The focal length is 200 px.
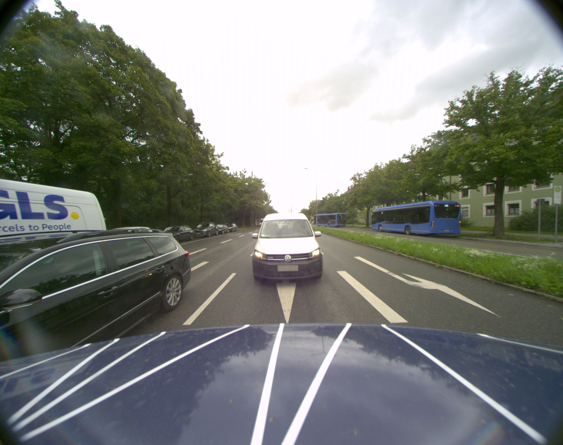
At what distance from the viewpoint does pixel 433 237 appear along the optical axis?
719 inches

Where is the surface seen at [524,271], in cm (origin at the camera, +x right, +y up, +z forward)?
(525, -101, 428)

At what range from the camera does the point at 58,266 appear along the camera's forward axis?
202 cm

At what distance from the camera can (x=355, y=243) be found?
489 inches

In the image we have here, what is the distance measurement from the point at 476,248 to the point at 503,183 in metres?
8.54

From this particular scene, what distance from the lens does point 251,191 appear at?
4400cm

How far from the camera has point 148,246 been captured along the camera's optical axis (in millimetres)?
3346

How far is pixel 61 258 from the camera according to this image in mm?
2102

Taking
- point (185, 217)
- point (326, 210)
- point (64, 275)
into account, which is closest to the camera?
point (64, 275)

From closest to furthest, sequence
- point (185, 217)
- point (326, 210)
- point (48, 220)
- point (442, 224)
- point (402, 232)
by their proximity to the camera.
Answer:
point (48, 220)
point (442, 224)
point (402, 232)
point (185, 217)
point (326, 210)

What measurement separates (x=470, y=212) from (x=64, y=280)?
4134 centimetres

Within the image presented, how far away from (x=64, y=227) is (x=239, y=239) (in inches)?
552

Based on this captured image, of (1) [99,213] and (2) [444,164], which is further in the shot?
(2) [444,164]

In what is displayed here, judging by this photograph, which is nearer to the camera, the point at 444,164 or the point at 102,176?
the point at 444,164

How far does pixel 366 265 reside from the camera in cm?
677

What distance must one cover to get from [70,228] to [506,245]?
21.5 meters

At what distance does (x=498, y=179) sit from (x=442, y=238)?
569 centimetres

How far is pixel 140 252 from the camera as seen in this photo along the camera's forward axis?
310 cm

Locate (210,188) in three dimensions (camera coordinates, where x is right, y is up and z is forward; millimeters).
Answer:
(-7387, 3667, 20179)

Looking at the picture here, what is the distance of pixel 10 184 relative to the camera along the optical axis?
15.0 meters

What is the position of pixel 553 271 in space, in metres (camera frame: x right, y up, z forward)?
(5.21, -0.90, 3.80)

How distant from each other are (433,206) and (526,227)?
10.3m
